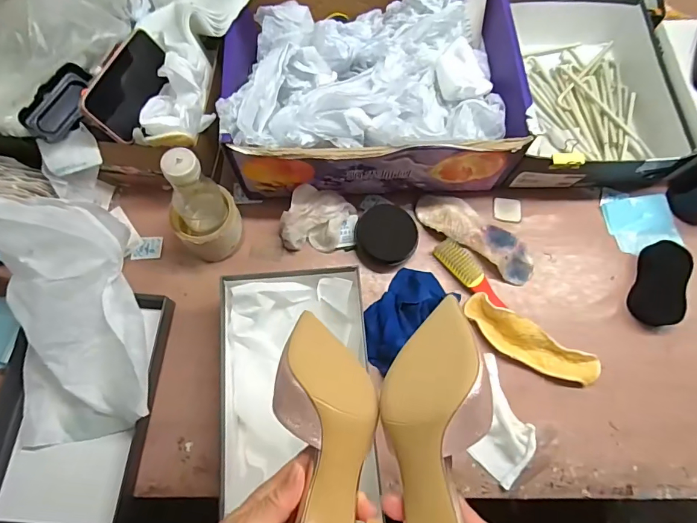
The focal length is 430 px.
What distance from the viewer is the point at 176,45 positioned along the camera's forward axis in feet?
1.878

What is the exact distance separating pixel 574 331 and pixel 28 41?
0.843m

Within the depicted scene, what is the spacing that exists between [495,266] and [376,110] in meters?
0.279

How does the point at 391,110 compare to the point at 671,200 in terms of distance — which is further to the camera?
the point at 671,200

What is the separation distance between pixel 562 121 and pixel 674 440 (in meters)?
0.495

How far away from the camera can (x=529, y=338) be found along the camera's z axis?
588mm

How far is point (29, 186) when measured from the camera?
60.5 centimetres

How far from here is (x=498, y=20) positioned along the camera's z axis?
2.072 feet

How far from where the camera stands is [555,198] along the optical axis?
2.251 feet

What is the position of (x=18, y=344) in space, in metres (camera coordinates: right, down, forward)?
(-0.427, 0.108, 0.560)

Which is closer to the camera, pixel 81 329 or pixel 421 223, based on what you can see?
pixel 81 329

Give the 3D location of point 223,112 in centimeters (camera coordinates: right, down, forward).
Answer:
(-15.2, -18.1, 52.5)

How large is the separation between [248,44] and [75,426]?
57.6 centimetres

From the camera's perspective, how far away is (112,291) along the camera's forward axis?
0.571 meters

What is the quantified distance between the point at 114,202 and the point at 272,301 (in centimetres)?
32.1

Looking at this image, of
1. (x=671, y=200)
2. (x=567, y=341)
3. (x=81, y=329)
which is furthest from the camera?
(x=671, y=200)

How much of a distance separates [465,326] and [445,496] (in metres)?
0.122

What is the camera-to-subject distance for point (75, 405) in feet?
1.822

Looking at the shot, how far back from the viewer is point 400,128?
53.5 cm

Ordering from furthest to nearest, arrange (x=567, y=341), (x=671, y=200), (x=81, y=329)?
(x=671, y=200)
(x=567, y=341)
(x=81, y=329)

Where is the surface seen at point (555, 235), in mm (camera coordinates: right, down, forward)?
(321, -41, 669)

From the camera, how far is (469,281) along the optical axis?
2.047 feet
